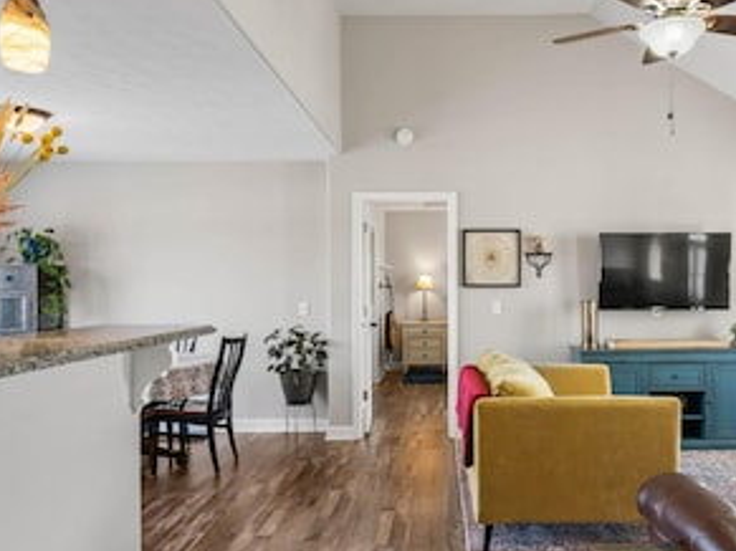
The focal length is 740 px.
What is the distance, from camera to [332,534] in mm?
4072

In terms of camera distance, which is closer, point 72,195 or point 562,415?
point 562,415

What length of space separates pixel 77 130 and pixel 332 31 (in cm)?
205

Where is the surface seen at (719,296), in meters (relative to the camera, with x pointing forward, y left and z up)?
(6.06, -3.02, -0.18)

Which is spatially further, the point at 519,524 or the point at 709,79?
the point at 709,79

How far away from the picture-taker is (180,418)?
5.52m

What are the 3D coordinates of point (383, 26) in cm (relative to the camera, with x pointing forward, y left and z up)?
(647, -16, 214)

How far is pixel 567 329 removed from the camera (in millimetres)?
6300

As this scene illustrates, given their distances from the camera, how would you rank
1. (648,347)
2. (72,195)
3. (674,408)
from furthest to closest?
(72,195)
(648,347)
(674,408)

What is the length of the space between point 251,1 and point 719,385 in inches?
182

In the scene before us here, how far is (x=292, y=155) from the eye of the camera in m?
6.41

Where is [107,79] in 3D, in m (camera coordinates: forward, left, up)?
(4.00, 1.30, 1.00)

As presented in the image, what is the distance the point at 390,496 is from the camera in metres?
4.75

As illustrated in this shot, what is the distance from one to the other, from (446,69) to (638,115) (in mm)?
1716

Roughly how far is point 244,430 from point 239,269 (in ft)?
4.77

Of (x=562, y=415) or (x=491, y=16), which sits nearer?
(x=562, y=415)

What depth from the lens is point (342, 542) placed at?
395 centimetres

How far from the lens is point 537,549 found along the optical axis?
3.72 metres

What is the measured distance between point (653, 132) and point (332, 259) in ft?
9.87

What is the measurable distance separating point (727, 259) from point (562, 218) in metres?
1.44

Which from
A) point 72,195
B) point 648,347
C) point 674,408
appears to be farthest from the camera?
point 72,195

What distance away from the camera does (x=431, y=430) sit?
21.9 ft

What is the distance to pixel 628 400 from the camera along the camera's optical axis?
364 centimetres
